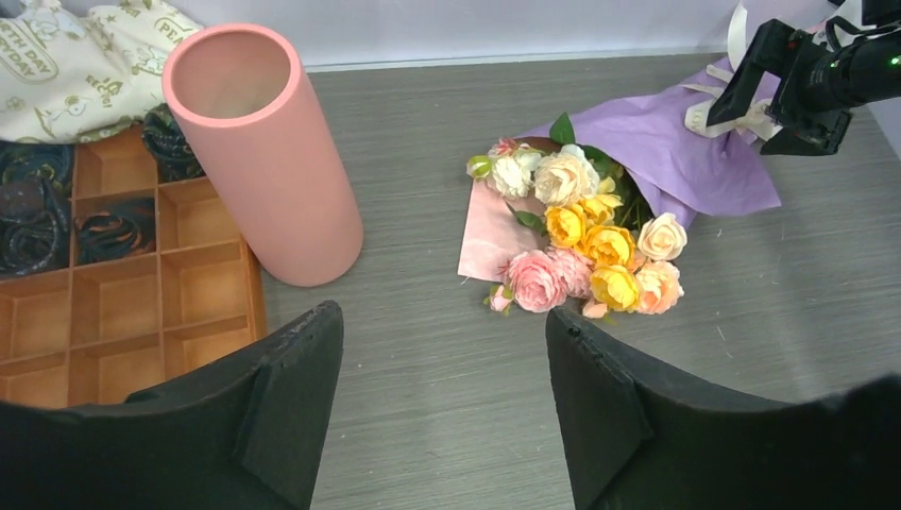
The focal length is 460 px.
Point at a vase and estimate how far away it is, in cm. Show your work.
Location: (271, 159)
Opposite edges: (211, 183), (326, 125)
Apparent span = sqrt((326 - 211)**2 + (183 - 125)**2) = 129 px
Actual span ~ 9.6 cm
Distance = focal length * actual span / apparent span = 460 * 9.6 / 129 = 34.2 cm
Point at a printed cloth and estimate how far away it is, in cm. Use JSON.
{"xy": [74, 69], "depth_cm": 48.1}
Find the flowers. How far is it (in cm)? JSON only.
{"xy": [584, 239], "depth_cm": 49.6}
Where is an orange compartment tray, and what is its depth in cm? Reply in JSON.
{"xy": [202, 287], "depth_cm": 50.7}
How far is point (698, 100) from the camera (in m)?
0.590
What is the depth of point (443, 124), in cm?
62.7
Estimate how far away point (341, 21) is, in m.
0.601
